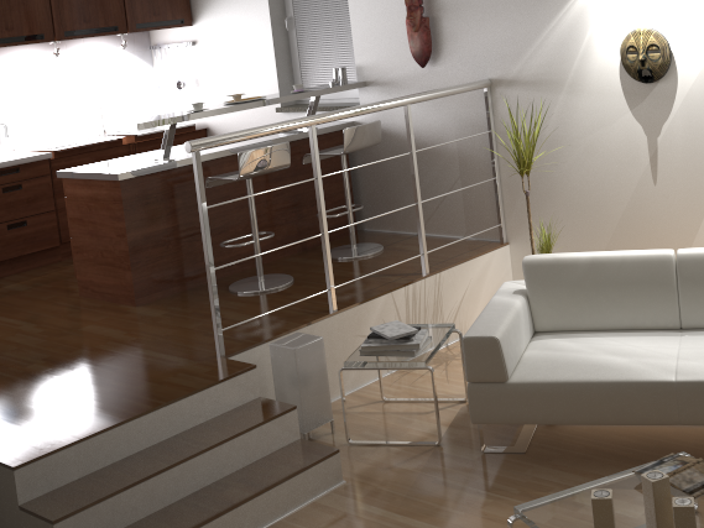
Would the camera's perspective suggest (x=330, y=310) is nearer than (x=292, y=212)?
Yes

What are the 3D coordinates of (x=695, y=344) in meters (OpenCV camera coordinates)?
(1.51, 0.35, 4.84)

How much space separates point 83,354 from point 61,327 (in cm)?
64

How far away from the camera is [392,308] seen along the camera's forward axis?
6.21 m

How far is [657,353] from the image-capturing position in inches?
189

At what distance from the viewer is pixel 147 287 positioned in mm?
6582

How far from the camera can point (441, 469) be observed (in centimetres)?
495

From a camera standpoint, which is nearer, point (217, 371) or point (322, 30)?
point (217, 371)

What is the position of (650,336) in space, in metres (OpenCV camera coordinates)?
(1.36, 0.33, 5.02)

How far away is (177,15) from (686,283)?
16.4 ft

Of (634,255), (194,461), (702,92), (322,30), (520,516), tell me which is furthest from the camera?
(322,30)

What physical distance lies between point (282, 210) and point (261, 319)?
4.83 ft

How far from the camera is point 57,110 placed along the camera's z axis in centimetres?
860

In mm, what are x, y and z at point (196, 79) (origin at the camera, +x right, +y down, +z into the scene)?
(-1275, -1494, 8799)

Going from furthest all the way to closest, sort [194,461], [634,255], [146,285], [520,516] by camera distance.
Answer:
1. [146,285]
2. [634,255]
3. [194,461]
4. [520,516]

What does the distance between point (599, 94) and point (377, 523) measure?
2869 mm

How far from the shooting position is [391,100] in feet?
19.9

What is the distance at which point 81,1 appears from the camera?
792 centimetres

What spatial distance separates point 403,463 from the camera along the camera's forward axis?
5.07m

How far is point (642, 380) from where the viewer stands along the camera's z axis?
4587 millimetres

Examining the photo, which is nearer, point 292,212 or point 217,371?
point 217,371

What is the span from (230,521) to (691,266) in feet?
7.58

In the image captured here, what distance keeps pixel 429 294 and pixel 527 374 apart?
1.67 m
